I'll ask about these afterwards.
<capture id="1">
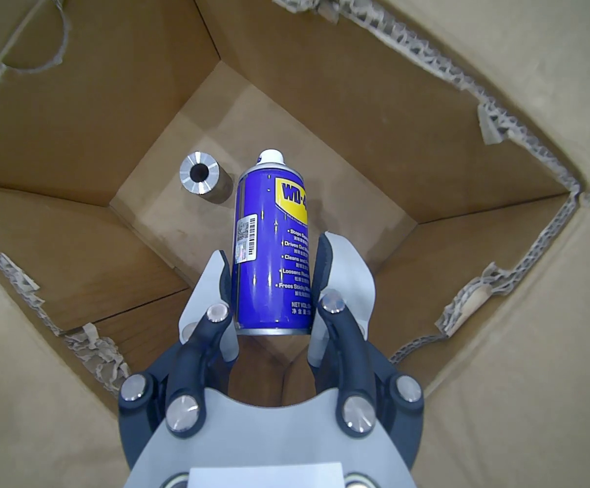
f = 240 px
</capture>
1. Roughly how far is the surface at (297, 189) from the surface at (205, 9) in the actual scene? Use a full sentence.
The real-world distance between the surface at (297, 189) and the surface at (205, 9) is approximately 20.1 centimeters.
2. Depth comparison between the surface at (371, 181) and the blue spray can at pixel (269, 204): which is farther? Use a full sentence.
In terms of distance to the camera, between the surface at (371, 181) and the blue spray can at pixel (269, 204) the larger belongs to the surface at (371, 181).
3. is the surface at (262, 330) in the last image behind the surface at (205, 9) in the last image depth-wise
no
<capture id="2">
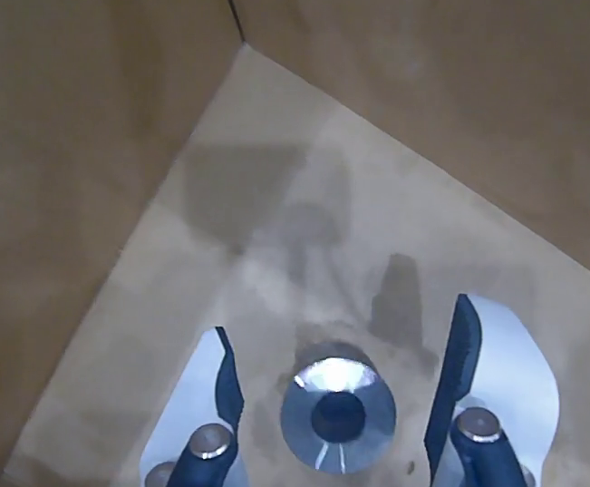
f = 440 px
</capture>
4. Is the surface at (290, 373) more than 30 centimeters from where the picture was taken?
no
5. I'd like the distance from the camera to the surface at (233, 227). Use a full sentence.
In this image, the depth of the surface at (233, 227) is roughly 19.4 centimeters.
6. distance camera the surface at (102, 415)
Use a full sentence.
The distance between the lens and the surface at (102, 415) is 19.2 centimeters.
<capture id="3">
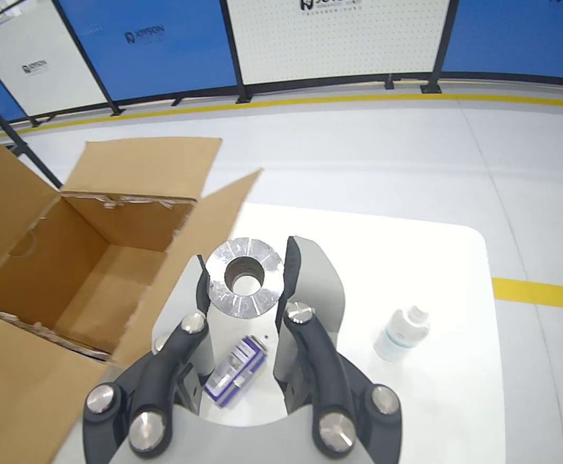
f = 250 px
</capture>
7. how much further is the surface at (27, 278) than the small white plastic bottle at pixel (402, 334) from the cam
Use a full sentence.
The depth of the surface at (27, 278) exceeds that of the small white plastic bottle at pixel (402, 334) by 9.0 centimeters.
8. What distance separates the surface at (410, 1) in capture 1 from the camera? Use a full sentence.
The surface at (410, 1) in capture 1 appears at a camera distance of 9.6 centimeters.
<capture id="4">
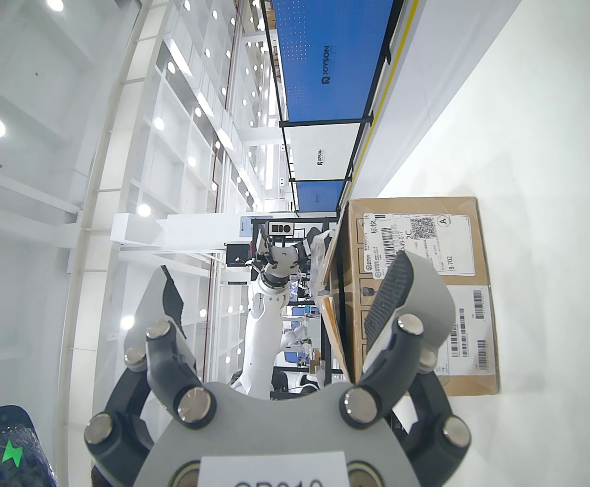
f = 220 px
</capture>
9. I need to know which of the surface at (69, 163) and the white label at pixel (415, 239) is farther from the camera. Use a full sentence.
Comparing the surface at (69, 163) with the white label at pixel (415, 239), the object at greater depth is the surface at (69, 163).
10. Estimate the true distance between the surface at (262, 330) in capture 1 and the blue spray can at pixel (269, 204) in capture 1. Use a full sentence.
Measured in 3D, the distance from the surface at (262, 330) in capture 1 to the blue spray can at pixel (269, 204) in capture 1 is 5.6 centimeters.
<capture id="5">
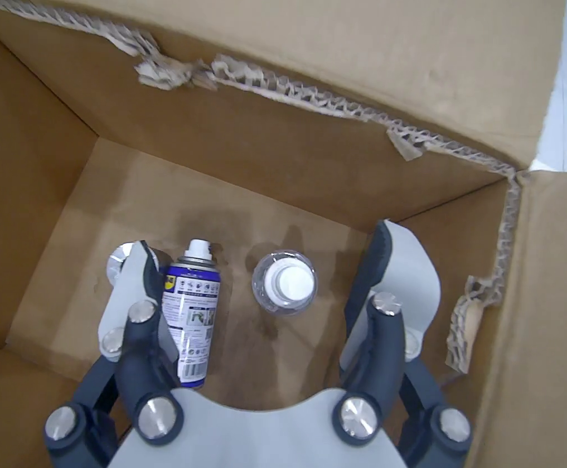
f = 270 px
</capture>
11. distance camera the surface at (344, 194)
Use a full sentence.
Along the camera's viewing axis, the surface at (344, 194) is 20.2 centimeters out.
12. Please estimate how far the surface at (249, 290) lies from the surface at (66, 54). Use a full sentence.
The straight-line distance between the surface at (249, 290) and the surface at (66, 54) is 21.2 centimeters.
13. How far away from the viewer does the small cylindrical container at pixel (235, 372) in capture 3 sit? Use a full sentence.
The camera sees the small cylindrical container at pixel (235, 372) in capture 3 at a depth of 31.7 centimeters.
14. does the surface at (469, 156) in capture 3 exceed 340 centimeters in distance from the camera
no
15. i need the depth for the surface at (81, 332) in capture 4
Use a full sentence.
The surface at (81, 332) in capture 4 is at a depth of 268.0 centimeters.
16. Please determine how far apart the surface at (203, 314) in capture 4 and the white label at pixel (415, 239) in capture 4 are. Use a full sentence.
The distance separating the surface at (203, 314) in capture 4 and the white label at pixel (415, 239) in capture 4 is roughly 524.7 centimeters.
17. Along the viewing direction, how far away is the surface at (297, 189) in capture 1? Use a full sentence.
The distance between the lens and the surface at (297, 189) in capture 1 is 12.2 centimeters.
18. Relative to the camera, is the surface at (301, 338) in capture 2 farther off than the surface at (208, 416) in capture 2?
yes
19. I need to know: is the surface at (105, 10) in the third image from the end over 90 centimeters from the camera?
yes
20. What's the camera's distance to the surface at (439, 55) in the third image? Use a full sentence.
The surface at (439, 55) in the third image appears at a camera distance of 188.5 centimeters.
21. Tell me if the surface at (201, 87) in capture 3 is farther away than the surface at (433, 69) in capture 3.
yes
